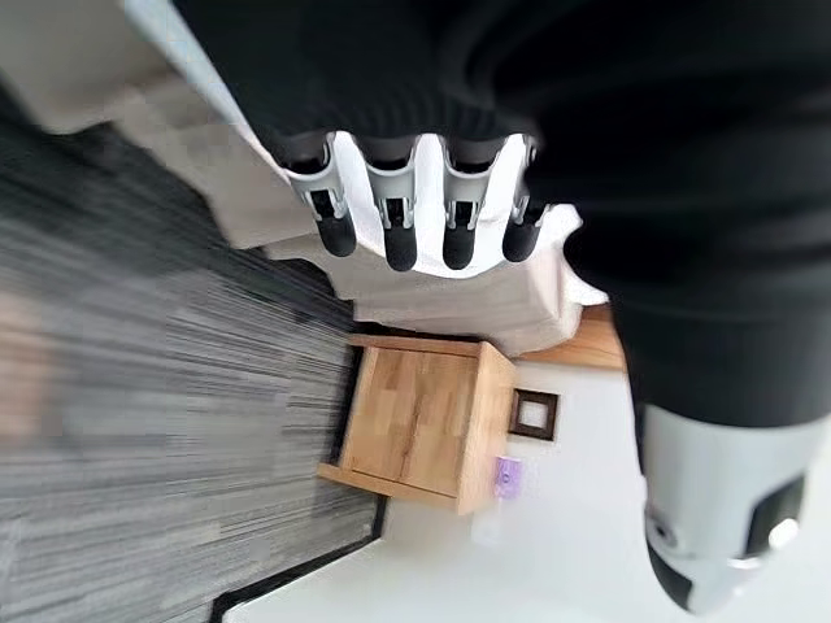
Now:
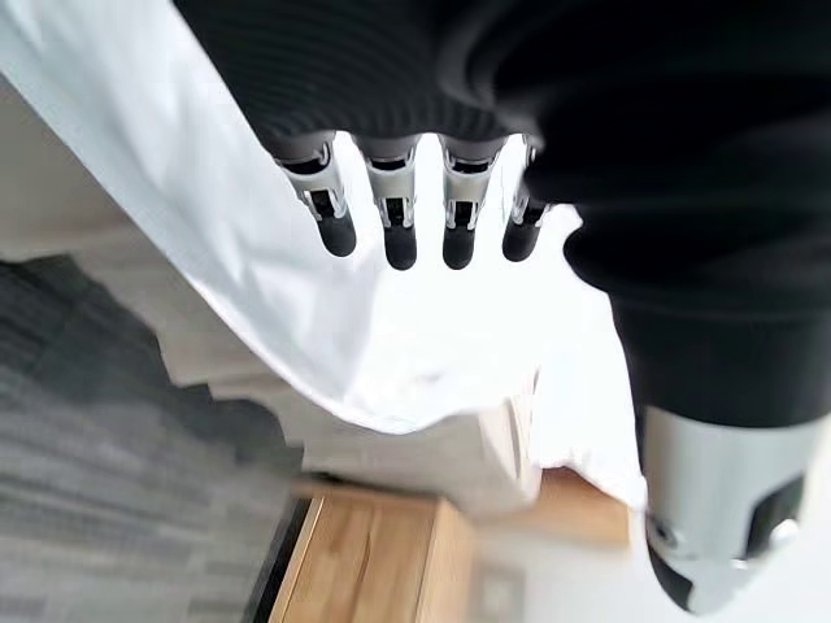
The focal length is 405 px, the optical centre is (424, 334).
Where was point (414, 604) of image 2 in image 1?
[465, 422]
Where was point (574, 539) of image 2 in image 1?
[605, 367]
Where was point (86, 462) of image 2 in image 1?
[171, 325]
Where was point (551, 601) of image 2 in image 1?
[581, 417]
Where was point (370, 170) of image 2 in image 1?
on the gripper
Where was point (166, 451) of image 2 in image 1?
[234, 312]
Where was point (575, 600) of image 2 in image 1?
[603, 415]
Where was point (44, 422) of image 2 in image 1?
[125, 293]
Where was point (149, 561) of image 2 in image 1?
[243, 401]
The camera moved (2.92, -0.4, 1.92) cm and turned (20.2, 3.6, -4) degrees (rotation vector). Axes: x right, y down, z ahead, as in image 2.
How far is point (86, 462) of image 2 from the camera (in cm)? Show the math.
In image 1: (171, 325)
Lens distortion: small
With the camera's turn undone = (171, 325) rotated by (-20.2, -3.6, 4) degrees = (116, 455)
Shift in x = 116 - 86 = 30 px
Pixels from centre = 116 - 424 = -308 px
Depth = (focal length * move right - pixels from centre * move ahead) / shift = (405 * 2.92 - (-308) * 1.92) / 30 = (1182.6 - (-591.36)) / 30 = 1773.96 / 30 = 59.1 cm
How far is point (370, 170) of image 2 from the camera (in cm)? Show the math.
In image 1: it moves with the camera, so can't triangulate
Depth by eye ≈ 13.1 cm
